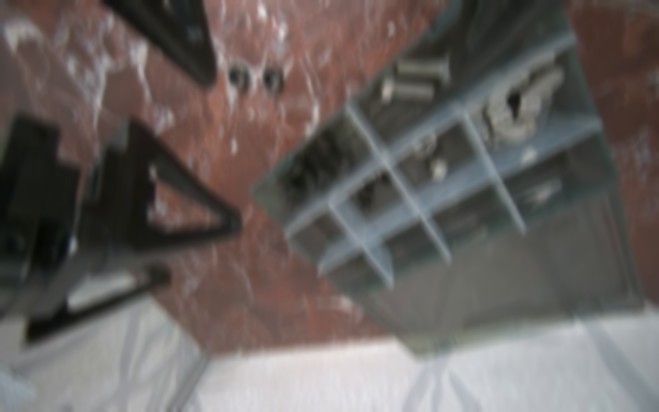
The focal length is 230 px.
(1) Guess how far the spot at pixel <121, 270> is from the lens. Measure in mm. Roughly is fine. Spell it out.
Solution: Ninety-nine millimetres.
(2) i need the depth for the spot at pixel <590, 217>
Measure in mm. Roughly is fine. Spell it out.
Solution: Two hundred fifty-seven millimetres.
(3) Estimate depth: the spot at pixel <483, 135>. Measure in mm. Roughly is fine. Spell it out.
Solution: Two hundred eleven millimetres.
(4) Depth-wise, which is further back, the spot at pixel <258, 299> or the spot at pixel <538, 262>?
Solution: The spot at pixel <258, 299>.
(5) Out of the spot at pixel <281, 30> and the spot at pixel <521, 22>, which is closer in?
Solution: The spot at pixel <521, 22>.
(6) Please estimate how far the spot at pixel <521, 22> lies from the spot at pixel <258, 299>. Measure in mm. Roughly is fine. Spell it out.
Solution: Four hundred seventy-six millimetres.
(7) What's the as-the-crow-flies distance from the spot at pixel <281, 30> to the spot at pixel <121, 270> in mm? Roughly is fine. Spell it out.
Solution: Two hundred thirty-six millimetres.
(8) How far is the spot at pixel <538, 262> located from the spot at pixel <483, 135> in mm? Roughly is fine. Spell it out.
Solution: One hundred ninety-eight millimetres.
